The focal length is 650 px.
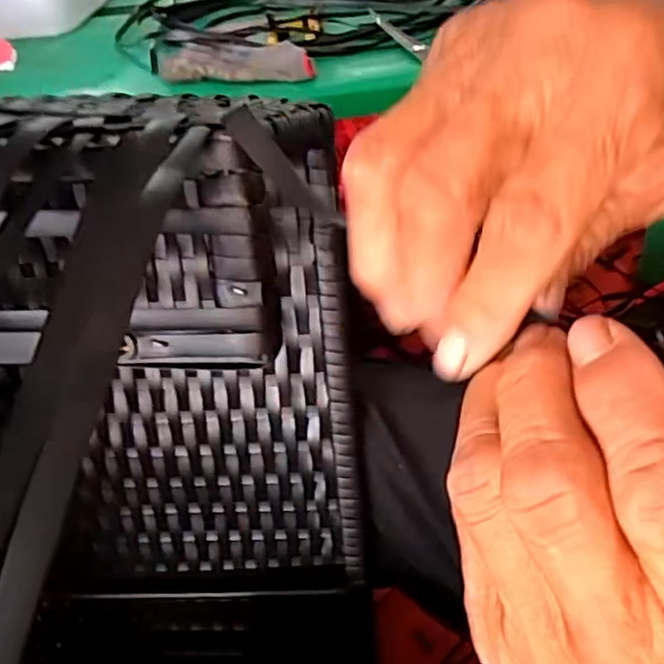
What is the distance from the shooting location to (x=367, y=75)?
0.811 m

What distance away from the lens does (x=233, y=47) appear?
877 millimetres

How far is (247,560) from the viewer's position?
51.4 centimetres

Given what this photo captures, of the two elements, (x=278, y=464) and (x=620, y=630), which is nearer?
(x=620, y=630)

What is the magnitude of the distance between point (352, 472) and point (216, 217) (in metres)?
0.270

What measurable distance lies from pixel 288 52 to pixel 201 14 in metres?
0.257

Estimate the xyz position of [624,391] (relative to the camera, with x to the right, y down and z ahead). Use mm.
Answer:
(53, 11, 111)

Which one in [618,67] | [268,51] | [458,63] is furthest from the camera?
[268,51]

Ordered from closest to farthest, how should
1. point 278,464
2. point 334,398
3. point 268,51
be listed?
point 334,398 → point 278,464 → point 268,51

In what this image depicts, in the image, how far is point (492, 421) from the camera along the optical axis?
13.5 cm

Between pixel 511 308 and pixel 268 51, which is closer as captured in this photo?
pixel 511 308

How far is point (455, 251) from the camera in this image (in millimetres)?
149

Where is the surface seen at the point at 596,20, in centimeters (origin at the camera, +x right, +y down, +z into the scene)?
(5.7, -6.5, 13.5)

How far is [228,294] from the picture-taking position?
0.232 meters

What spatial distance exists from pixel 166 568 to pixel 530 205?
0.478 metres

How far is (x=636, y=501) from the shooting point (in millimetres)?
102

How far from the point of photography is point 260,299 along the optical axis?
23.1cm

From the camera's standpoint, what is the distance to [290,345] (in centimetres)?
44.9

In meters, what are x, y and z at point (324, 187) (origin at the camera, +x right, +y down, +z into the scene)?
(0.000, -0.082, 0.385)

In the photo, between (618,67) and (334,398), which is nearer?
(618,67)

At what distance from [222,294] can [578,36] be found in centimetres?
14.0
